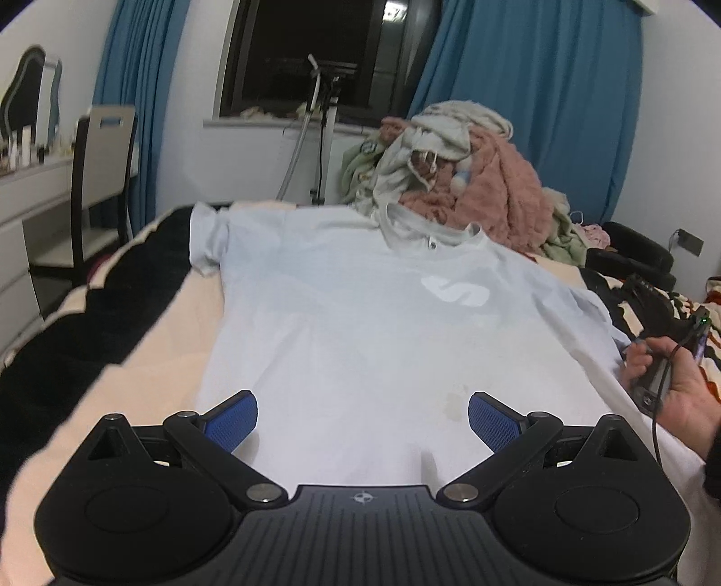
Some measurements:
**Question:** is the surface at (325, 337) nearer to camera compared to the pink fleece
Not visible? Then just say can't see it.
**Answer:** Yes.

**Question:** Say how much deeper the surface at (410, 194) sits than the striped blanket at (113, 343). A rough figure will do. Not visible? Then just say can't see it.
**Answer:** 965mm.

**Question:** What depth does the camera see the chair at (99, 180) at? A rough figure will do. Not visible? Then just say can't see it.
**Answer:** 831mm.

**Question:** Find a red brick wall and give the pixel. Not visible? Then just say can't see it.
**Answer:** can't see it

